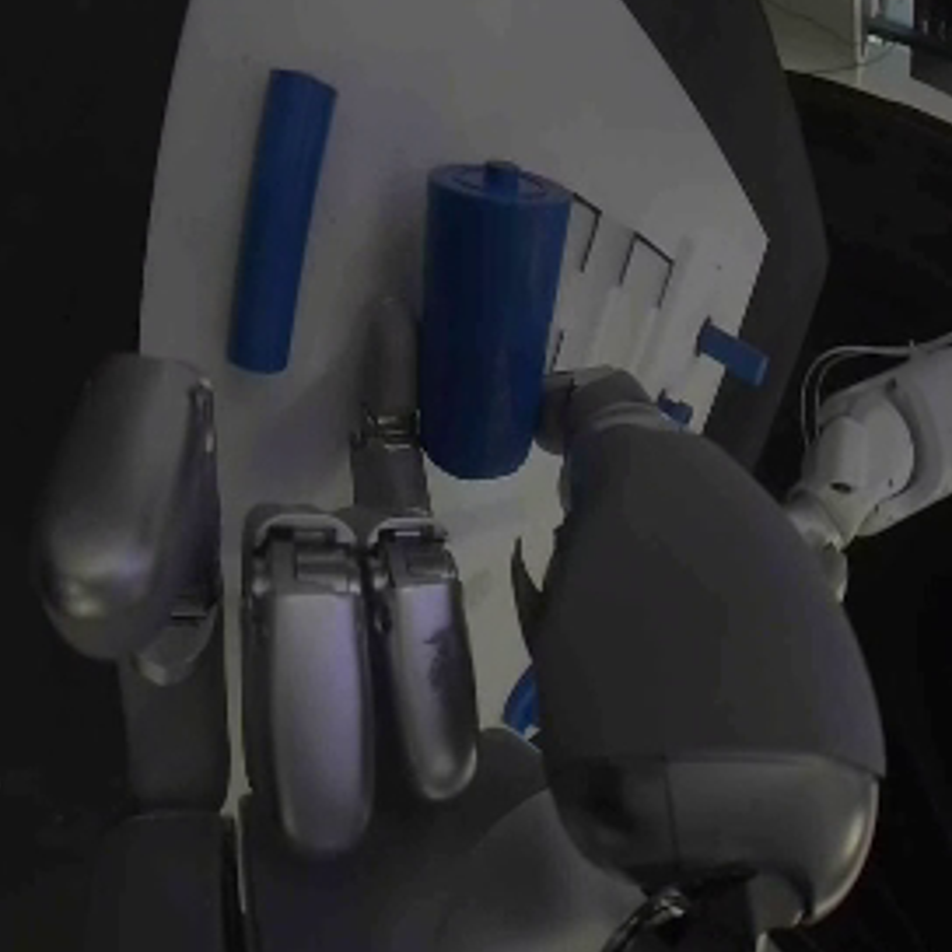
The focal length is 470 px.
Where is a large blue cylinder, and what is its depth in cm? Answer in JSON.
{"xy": [491, 232], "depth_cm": 9.4}
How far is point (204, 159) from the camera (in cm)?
8.0
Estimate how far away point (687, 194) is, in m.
0.208
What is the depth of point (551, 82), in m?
0.130
